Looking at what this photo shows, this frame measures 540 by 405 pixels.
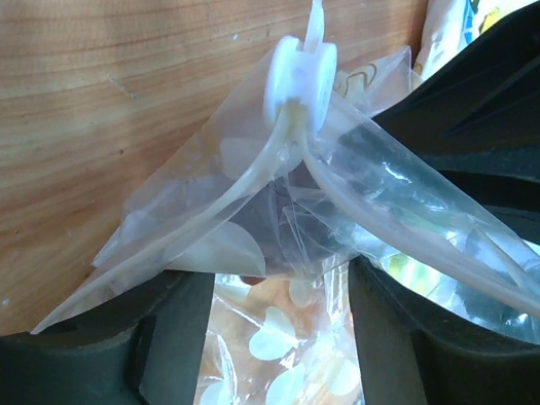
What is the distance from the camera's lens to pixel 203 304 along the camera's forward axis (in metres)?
0.13

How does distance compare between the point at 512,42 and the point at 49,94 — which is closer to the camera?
the point at 49,94

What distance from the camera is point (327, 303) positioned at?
0.765 feet

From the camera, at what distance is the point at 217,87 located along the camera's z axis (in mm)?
139

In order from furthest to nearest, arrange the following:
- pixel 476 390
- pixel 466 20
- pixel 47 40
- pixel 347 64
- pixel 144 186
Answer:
pixel 466 20 → pixel 347 64 → pixel 144 186 → pixel 47 40 → pixel 476 390

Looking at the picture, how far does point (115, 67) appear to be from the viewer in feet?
0.36

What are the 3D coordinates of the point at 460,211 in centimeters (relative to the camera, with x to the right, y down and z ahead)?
(6.0, 0.3, 12.4)

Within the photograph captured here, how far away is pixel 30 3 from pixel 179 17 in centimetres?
4.2

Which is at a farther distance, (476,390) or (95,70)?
(95,70)

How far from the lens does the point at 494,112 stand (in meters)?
0.12

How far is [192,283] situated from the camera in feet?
0.38

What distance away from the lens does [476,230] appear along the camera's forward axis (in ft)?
0.40

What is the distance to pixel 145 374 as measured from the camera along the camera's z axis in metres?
0.08

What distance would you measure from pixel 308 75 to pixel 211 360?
0.401 feet

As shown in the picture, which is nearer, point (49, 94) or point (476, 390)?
point (476, 390)

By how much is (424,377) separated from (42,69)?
0.10 m

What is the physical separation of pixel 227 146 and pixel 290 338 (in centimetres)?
12.8

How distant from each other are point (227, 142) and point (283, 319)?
0.11 m

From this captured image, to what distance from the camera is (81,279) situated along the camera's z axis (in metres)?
0.12

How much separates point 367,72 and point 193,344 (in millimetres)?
165

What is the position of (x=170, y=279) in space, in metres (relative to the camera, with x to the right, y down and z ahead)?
(-0.027, 0.021, 0.108)

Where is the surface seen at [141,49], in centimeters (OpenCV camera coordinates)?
(-3.6, -4.3, 11.4)

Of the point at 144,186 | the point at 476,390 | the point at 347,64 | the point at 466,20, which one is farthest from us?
the point at 466,20
